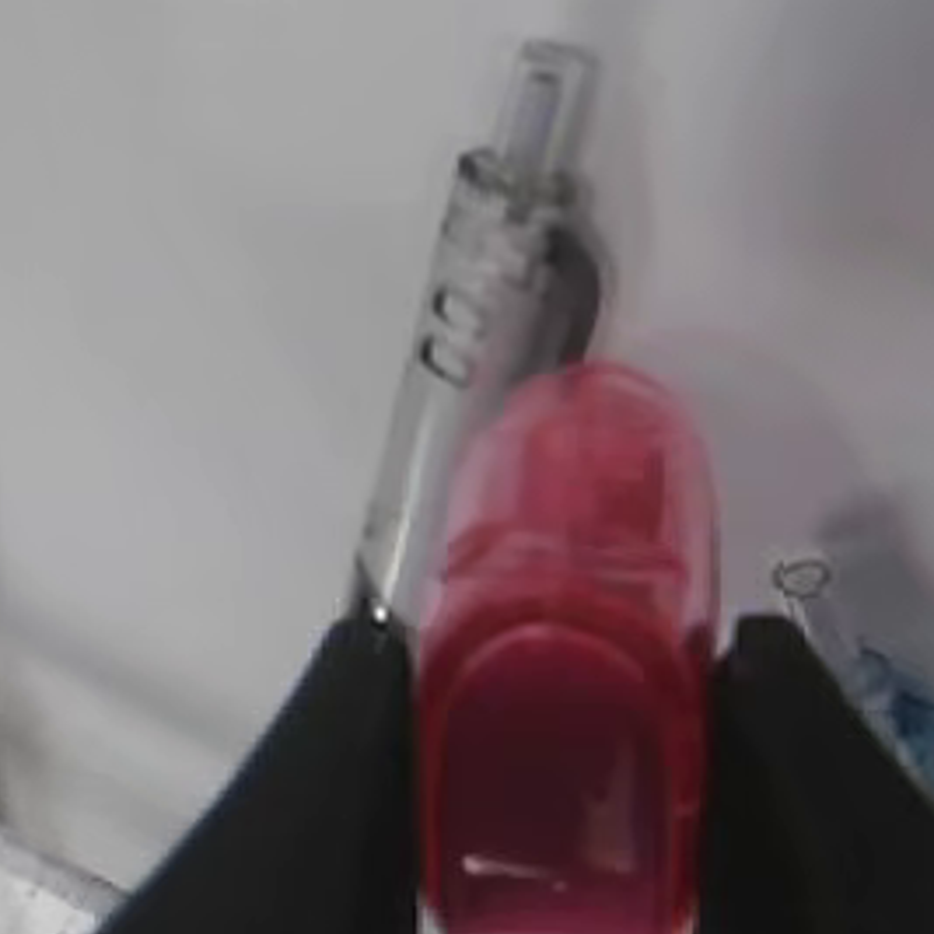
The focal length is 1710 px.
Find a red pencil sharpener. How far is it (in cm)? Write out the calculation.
Pixel: (571, 627)
Edges: (423, 648), (706, 665)
Span in pixels = √((706 − 423)² + (665 − 648)²) = 284 px
Real span ≈ 1.8 cm
Distance from the camera = focal length × real span / span in pixels = 1710 × 1.8 / 284 = 10.8 cm
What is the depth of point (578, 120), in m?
0.154
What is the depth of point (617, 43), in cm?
15.0
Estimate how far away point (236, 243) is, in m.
0.163
